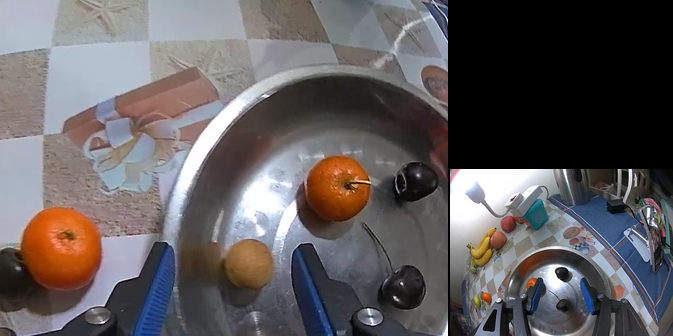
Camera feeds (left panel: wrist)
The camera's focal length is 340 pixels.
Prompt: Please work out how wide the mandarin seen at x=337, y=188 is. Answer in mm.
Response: 37mm, roughly.

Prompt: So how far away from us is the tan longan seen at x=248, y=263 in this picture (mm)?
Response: The camera is 158mm from the tan longan seen at x=248, y=263.

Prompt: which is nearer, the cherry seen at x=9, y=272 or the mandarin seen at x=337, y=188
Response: The cherry is nearer.

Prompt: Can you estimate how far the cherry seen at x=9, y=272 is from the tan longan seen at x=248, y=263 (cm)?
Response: roughly 11.7cm

